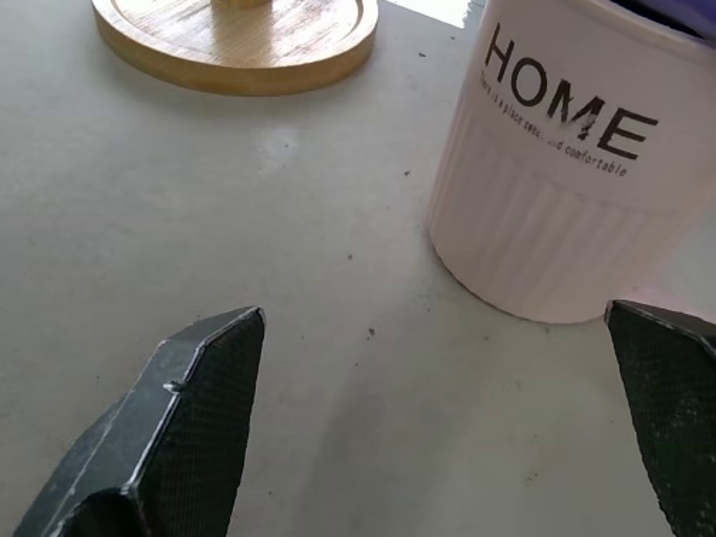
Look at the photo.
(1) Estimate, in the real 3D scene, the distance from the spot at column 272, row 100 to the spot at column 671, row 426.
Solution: 0.199 metres
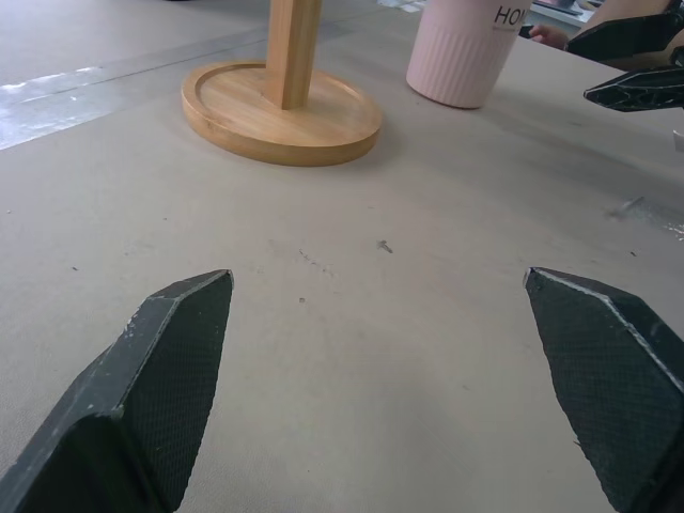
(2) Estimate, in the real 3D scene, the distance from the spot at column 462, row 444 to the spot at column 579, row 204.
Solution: 0.206 metres
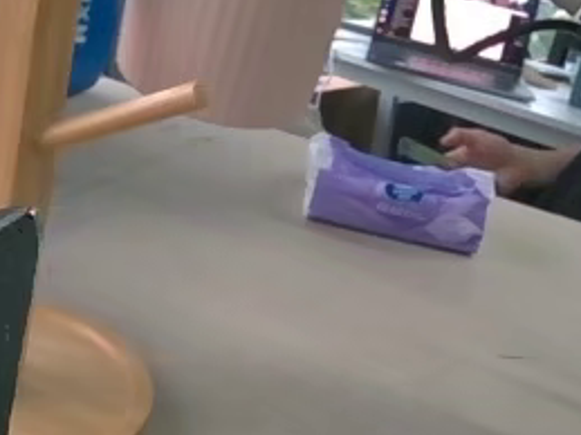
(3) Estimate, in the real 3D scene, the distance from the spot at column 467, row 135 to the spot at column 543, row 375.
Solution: 0.701 metres
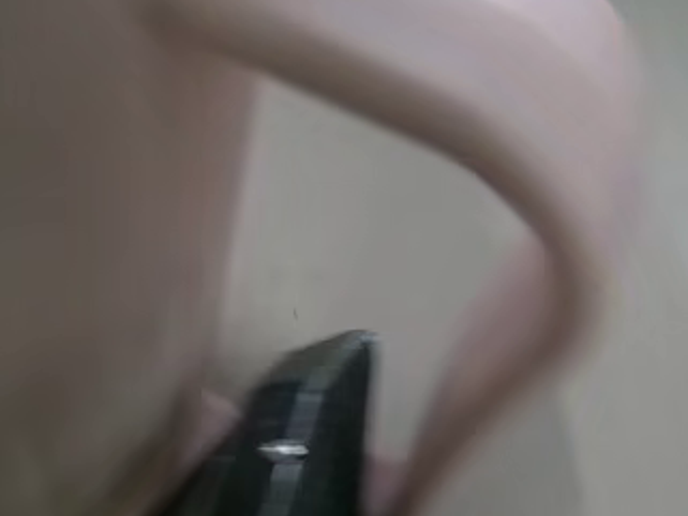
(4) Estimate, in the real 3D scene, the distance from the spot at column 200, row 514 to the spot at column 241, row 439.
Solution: 0.008 metres
